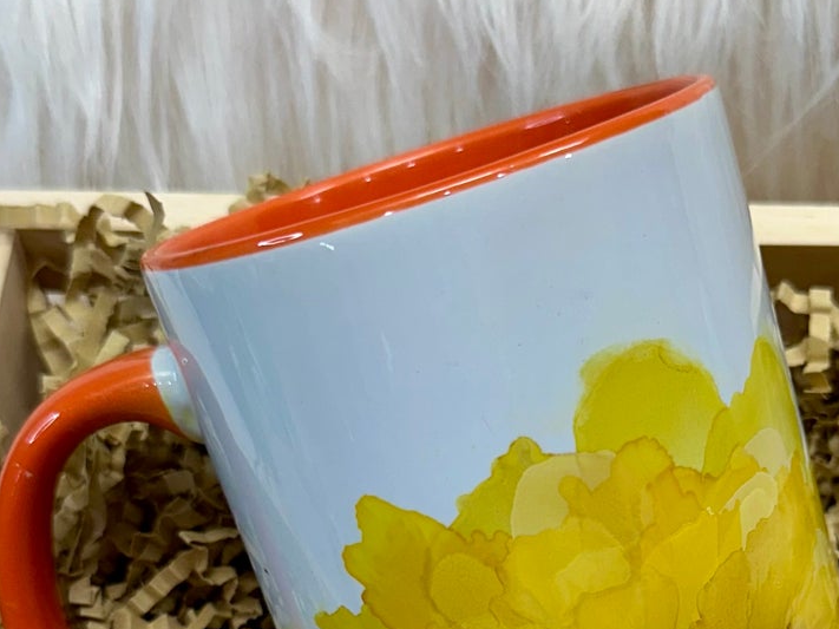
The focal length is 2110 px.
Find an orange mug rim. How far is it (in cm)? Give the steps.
Position in the image: (426, 172)
Edge pixels: (144, 263), (713, 82)
Span in pixels = √((713 - 144)² + (263 - 82)²) = 597 px
True span ≈ 7.9 cm
Depth = focal length · true span / span in pixels = 2110 · 7.9 / 597 = 27.9 cm
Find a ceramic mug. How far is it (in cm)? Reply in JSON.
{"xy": [490, 513], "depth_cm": 26.7}
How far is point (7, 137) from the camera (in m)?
0.421
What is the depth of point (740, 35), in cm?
39.8
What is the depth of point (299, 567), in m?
0.279
